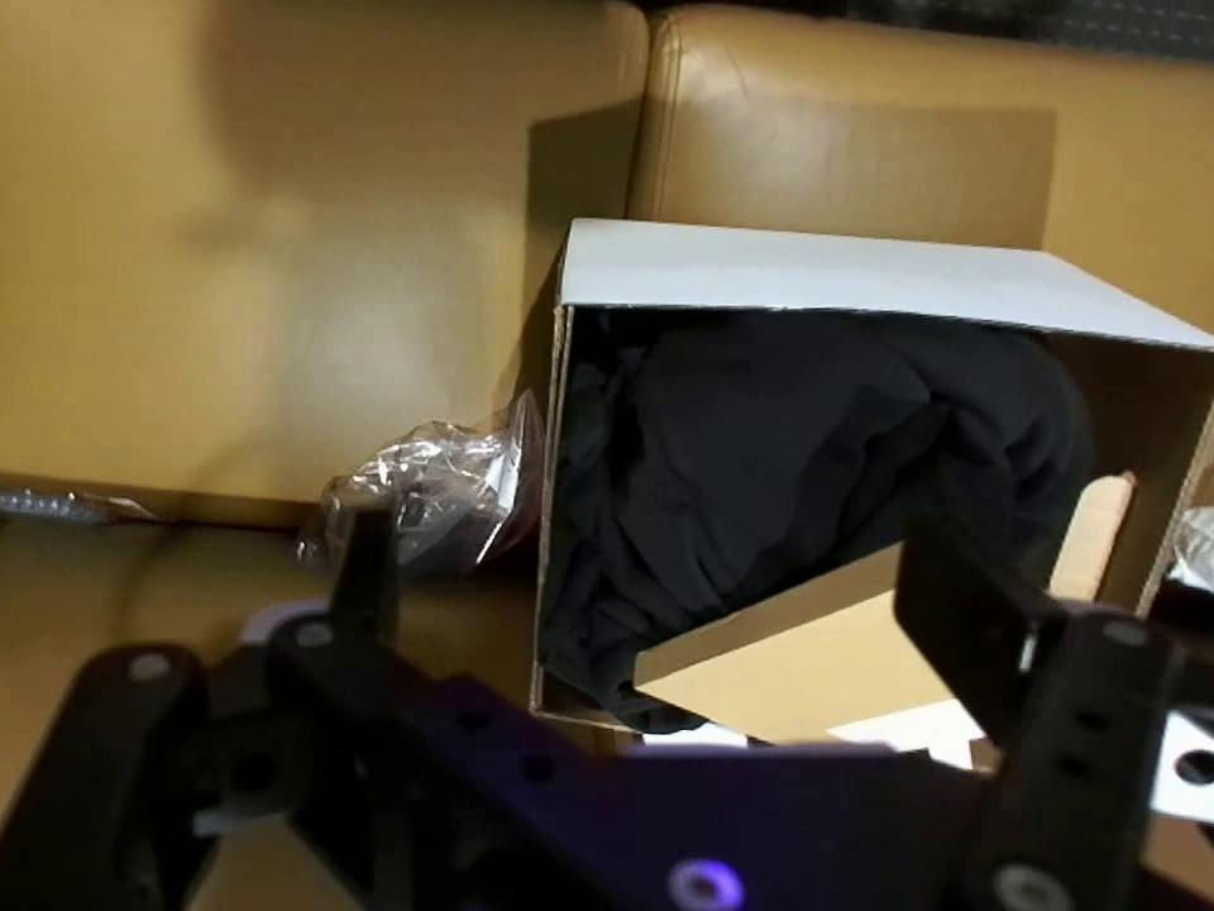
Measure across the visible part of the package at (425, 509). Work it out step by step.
Real span ~ 13.0 cm
Opposite edges: (402, 436), (446, 574)
Apparent span = sqrt((446 - 402)**2 + (574 - 436)**2) = 145 px
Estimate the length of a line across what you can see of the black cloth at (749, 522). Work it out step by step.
Real span ~ 32.7 cm
Opposite edges: (553, 519), (1064, 527)
Apparent span = sqrt((1064 - 553)**2 + (527 - 519)**2) = 511 px
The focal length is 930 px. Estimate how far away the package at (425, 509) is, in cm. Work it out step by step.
Depth = focal length * real span / apparent span = 930 * 13.0 / 145 = 83.4 cm
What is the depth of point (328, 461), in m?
0.85
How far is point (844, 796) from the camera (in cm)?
9.1
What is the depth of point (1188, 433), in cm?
57.4
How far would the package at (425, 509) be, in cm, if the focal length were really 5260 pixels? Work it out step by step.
Depth = focal length * real span / apparent span = 5260 * 13.0 / 145 = 471.6 cm
